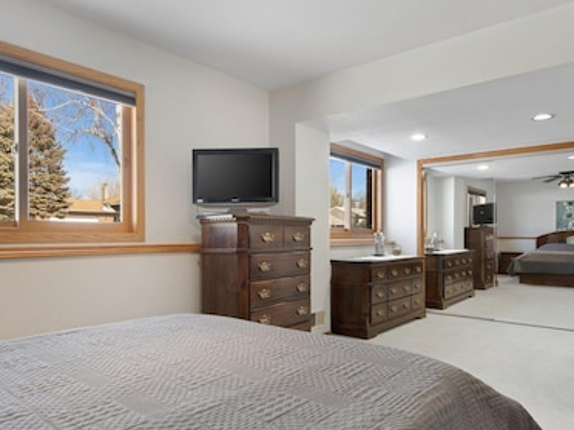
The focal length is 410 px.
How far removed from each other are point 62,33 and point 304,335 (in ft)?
8.05

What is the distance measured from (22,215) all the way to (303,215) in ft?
7.23

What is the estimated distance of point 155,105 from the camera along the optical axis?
312 cm

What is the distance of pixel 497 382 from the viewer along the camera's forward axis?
2.79 metres

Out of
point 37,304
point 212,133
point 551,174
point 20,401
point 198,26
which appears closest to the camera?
point 20,401

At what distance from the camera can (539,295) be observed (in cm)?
671

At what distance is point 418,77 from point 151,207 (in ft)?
7.27

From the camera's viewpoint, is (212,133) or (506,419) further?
(212,133)

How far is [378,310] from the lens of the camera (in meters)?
4.19

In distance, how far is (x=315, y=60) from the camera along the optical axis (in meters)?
3.36

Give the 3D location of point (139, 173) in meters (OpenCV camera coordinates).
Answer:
(-1.05, -0.29, 2.99)

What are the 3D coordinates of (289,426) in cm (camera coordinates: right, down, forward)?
(1, 40, 77)

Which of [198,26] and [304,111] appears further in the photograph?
[304,111]

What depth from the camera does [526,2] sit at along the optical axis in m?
2.46

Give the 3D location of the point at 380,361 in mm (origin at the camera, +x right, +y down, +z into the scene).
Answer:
(269, 420, 1147)

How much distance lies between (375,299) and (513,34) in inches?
102

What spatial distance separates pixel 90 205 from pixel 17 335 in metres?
0.91

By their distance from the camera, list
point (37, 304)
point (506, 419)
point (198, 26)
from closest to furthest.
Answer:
point (506, 419)
point (37, 304)
point (198, 26)

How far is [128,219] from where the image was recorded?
117 inches

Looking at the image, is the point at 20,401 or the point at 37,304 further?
the point at 37,304

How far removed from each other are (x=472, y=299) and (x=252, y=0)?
18.6ft

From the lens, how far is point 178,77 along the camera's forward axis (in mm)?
3283

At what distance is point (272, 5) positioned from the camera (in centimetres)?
257
